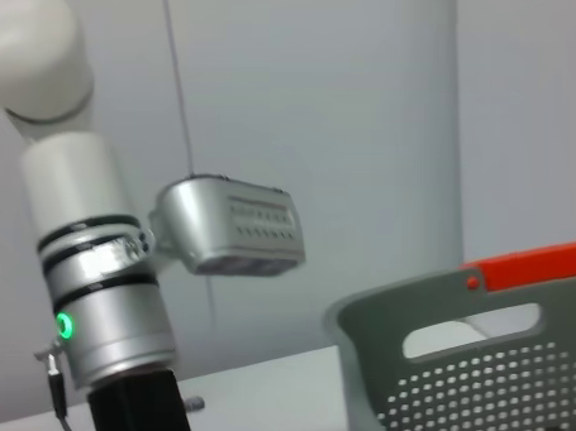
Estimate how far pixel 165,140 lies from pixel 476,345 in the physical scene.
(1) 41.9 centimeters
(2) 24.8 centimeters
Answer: 1
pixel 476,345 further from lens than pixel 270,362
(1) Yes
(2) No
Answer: 2
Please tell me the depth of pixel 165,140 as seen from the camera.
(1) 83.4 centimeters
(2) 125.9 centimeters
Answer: 1
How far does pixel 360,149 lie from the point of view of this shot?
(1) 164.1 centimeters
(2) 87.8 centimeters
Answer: 2
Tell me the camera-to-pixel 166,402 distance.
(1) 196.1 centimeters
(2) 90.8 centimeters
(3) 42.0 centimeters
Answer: 3
